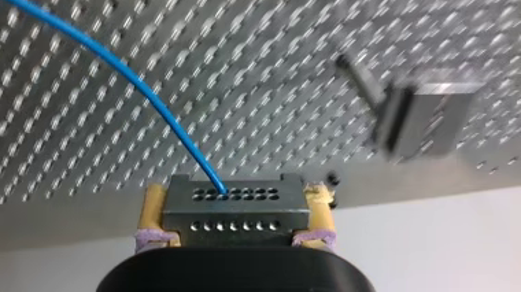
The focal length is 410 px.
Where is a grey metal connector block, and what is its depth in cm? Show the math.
Pixel: (421, 107)
Endpoints: (398, 158), (409, 74)
Size in the image = √((409 - 398)² + (158 - 74)²) = 85 px
Actual size ≈ 4.2 cm
Distance from the camera = focal length · actual size / size in the image = 410 · 4.2 / 85 = 20.3 cm
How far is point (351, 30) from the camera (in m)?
0.286
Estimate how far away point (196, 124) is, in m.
0.325
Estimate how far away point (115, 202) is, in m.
0.367
